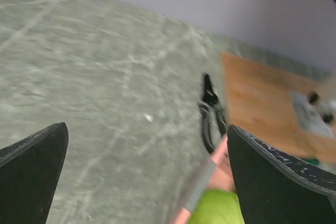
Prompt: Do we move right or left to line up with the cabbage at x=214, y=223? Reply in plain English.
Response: Relative to my fingers, the cabbage at x=214, y=223 is on my right.

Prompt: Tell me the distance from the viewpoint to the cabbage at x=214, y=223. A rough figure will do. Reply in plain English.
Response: The cabbage at x=214, y=223 has a depth from the camera of 0.34m.

